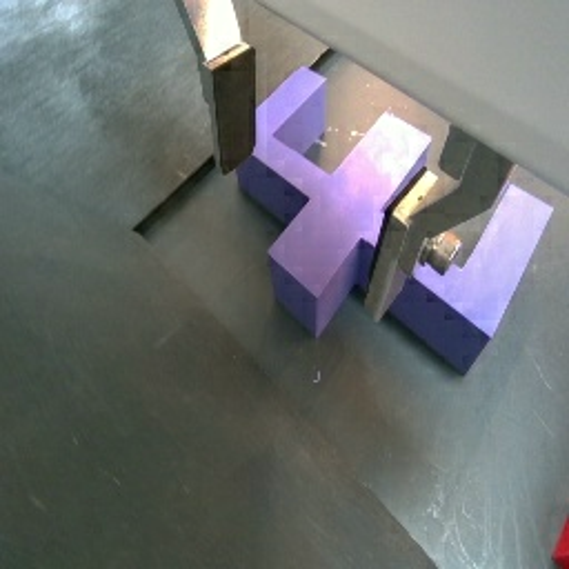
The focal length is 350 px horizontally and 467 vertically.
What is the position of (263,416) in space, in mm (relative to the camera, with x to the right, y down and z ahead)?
(-6, 38, 136)

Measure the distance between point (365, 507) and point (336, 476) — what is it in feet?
0.042

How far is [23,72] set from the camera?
185 mm

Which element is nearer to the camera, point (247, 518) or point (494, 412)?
point (247, 518)

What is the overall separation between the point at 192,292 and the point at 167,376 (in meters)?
0.065

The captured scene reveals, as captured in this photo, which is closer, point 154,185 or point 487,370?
point 487,370

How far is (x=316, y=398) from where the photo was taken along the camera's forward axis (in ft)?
0.536

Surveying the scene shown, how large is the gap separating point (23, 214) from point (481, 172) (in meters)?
0.178

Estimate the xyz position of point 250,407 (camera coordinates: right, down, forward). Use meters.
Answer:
(-0.011, 0.036, 0.136)

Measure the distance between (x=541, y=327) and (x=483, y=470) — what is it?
0.066m

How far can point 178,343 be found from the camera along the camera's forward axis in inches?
5.65

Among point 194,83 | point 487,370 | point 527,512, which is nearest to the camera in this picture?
point 527,512

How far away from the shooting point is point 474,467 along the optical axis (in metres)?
0.145

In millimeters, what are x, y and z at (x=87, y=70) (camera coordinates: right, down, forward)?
(-109, -94, 198)

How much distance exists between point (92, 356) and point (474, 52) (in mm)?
117

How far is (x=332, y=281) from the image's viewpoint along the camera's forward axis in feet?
0.518

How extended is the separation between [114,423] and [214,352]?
0.059 meters

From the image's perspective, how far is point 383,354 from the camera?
17.0cm

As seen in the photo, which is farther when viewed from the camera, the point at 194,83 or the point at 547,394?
the point at 194,83

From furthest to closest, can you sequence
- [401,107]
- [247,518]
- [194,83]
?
1. [401,107]
2. [194,83]
3. [247,518]

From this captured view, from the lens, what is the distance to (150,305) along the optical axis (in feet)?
0.503

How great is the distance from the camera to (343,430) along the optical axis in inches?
6.16

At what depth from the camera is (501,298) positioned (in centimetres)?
14.5
